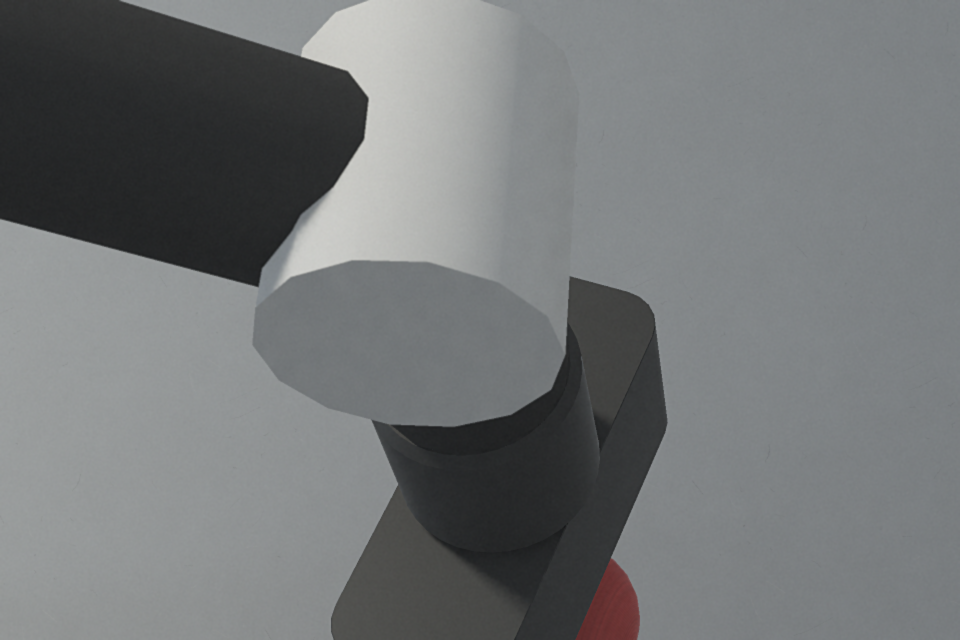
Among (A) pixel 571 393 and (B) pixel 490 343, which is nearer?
(B) pixel 490 343

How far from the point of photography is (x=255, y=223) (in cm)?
35.4

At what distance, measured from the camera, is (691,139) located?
2.916 feet

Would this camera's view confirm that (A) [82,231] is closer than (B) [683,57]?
Yes

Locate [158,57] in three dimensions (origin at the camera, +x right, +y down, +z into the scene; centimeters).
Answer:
(-7.1, -5.8, 34.7)

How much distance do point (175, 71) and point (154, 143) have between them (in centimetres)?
1.7

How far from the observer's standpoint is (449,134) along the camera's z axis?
357 millimetres

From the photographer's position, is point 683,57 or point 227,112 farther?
point 683,57

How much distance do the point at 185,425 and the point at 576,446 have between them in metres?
0.396

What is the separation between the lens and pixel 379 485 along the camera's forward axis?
2.557 feet

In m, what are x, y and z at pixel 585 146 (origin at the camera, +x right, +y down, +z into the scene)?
(0.059, -0.098, 0.890)

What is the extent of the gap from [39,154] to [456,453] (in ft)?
0.476

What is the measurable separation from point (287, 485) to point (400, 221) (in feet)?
1.501

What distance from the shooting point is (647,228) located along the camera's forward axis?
0.857 meters

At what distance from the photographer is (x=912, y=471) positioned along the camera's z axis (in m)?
0.769

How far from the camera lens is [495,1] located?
3.134 ft

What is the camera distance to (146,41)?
34.8 centimetres

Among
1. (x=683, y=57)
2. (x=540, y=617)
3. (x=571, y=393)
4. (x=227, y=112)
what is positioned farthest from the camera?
(x=683, y=57)

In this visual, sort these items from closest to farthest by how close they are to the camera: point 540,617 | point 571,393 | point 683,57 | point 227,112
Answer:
point 227,112
point 571,393
point 540,617
point 683,57

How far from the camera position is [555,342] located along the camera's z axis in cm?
36.0

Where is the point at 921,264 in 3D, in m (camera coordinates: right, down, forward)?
(0.233, -0.029, 0.835)

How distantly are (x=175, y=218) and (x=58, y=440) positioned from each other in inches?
18.95

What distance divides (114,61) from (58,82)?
0.013 metres
